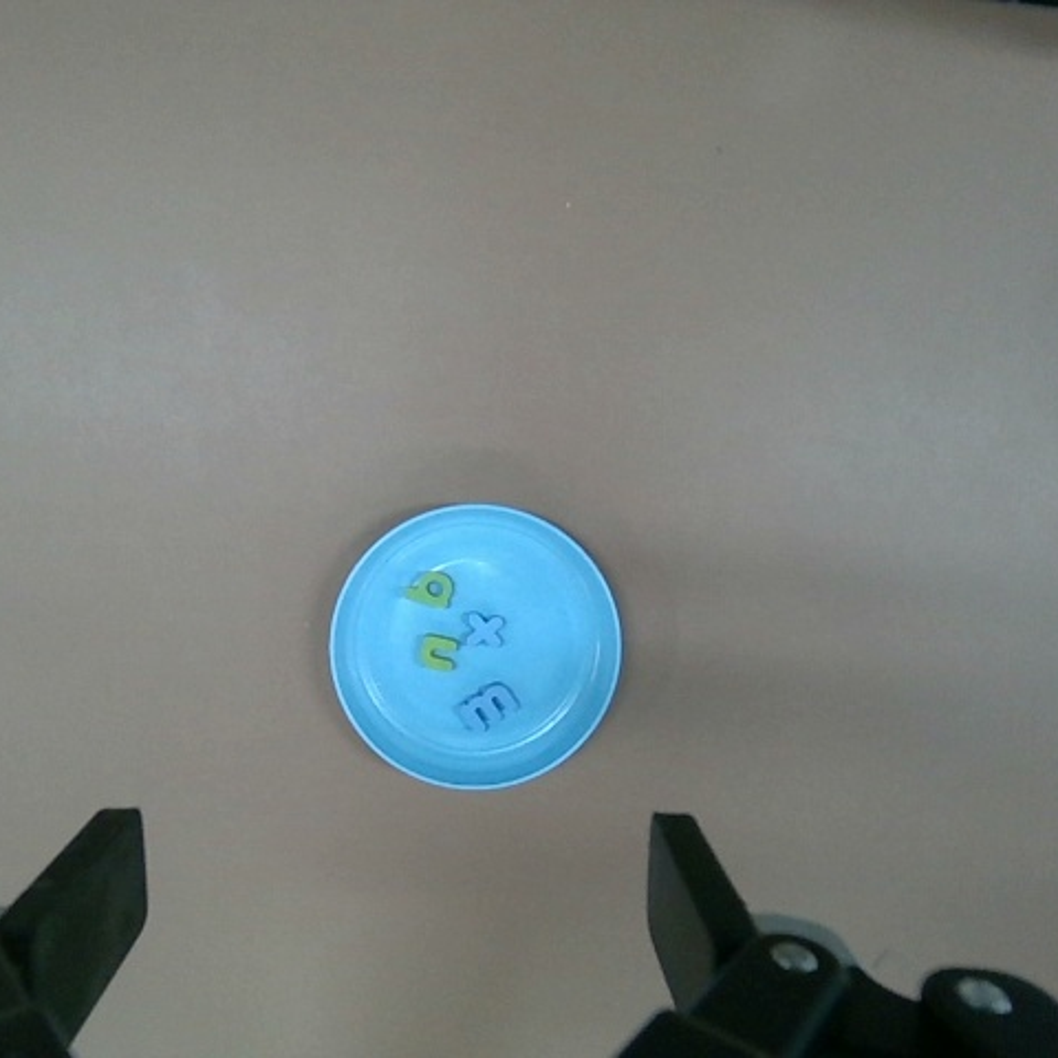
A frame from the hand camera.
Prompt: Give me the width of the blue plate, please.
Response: 199 mm or so.

